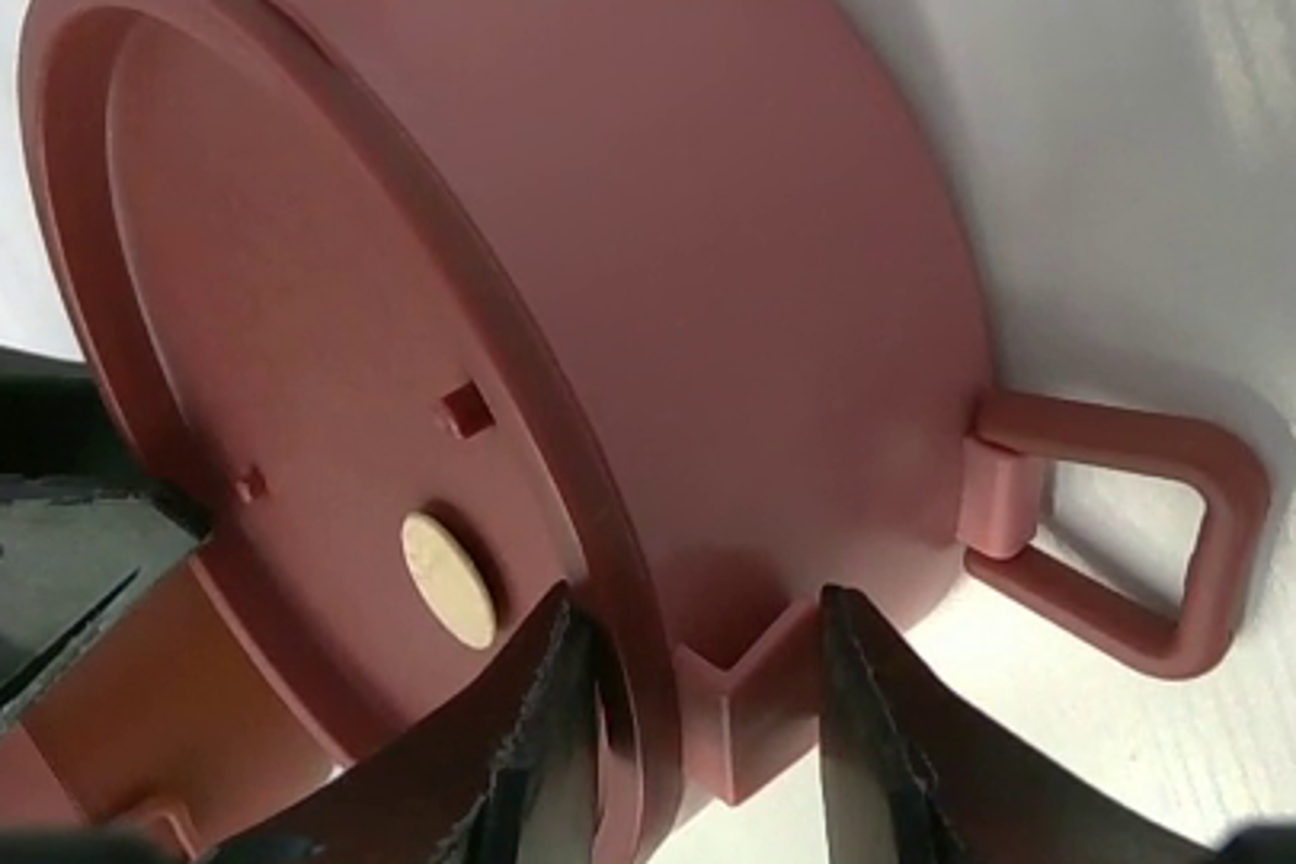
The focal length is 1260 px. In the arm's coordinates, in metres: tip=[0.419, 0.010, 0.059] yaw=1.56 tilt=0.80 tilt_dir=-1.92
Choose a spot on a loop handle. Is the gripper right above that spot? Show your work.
Loop handle: pixel (1131, 523)
Where the gripper would land: (966, 421)
Gap right in the image ≈ 0.027 m
Gap up in the image ≈ -0.004 m
Image right, in the arm's axes = (cos(yaw), sin(yaw)) = (cos(1.56), sin(1.56)) = (0.011, 1.000)
Image up, in the arm's axes = (-sin(yaw), cos(yaw)) = (-1.000, 0.011)
Move = gap right × image right + gap up × image up = 0.027 × (0.011, 1.000) + (-0.004) × (-1.000, 0.011) = (0.004, 0.027) m
New position = tip + move = (0.419, 0.010) + (0.004, 0.027) = (0.423, 0.037) m
Length of the move = √(0.004² + 0.027²) = 0.027 m
Lined up (within 0.02 m)? 0.027 ≥ 0.02, so no
